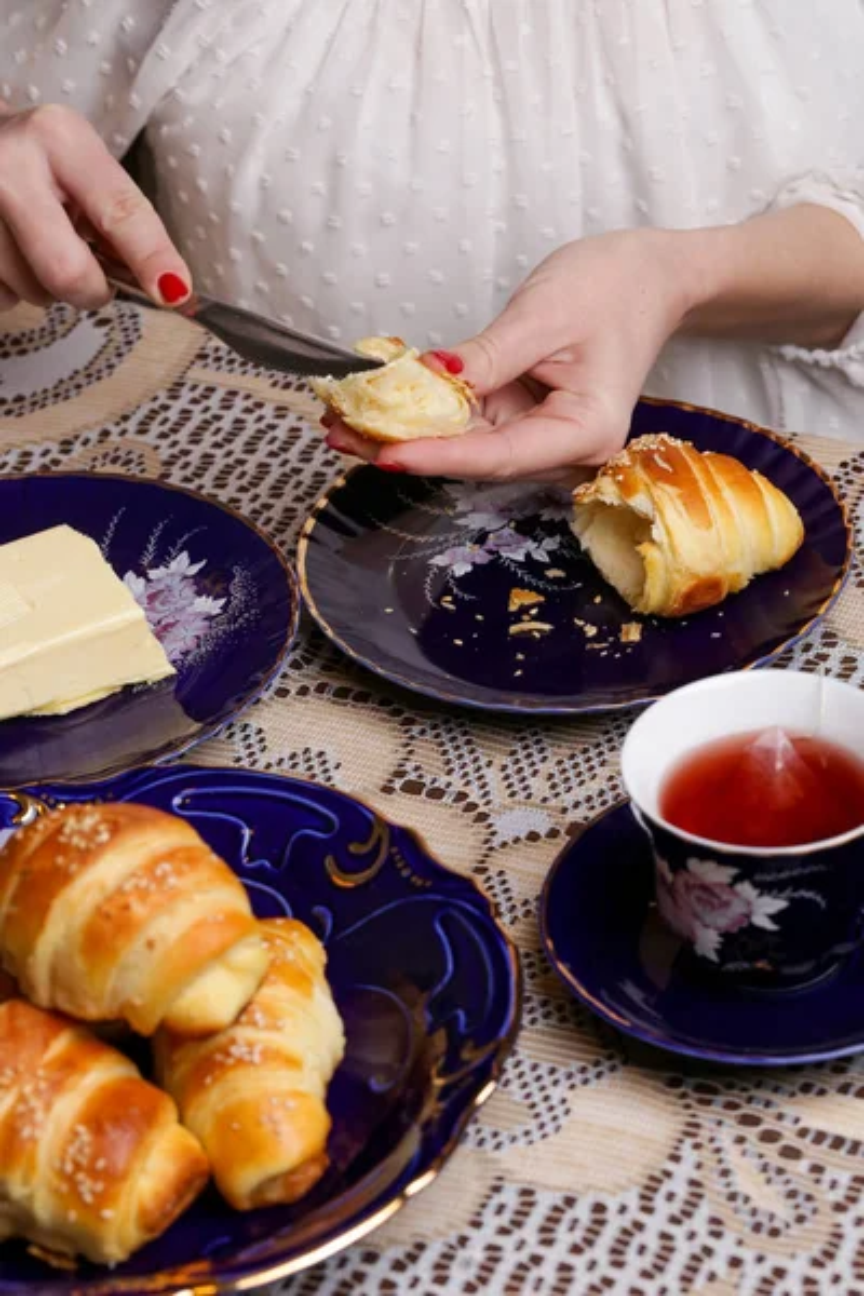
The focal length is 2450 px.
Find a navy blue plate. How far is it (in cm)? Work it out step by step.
Position in the image: (519, 536)
Edge pixels: (303, 592), (847, 567)
Apparent size = √((847 − 303)² + (592 − 567)²) = 545 px
True size ≈ 20.0 cm
Distance from the camera = focal length × true size / apparent size = 2450 × 20.0 / 545 = 89.9 cm
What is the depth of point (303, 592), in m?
0.889
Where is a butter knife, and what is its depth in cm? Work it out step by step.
Position in the image: (247, 331)
Edge pixels: (91, 251), (376, 368)
Apparent size = √((376 − 91)² + (368 − 251)²) = 308 px
True size ≈ 11.6 cm
Distance from the camera = focal length × true size / apparent size = 2450 × 11.6 / 308 = 92.3 cm
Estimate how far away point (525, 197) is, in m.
1.119
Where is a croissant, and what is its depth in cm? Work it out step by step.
Position in the image: (264, 1078)
Edge pixels: (236, 1208), (294, 921)
Apparent size = √((294 − 236)² + (1208 − 921)²) = 293 px
True size ≈ 7.9 cm
Distance from the camera = focal length × true size / apparent size = 2450 × 7.9 / 293 = 66.1 cm
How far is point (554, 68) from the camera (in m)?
1.096
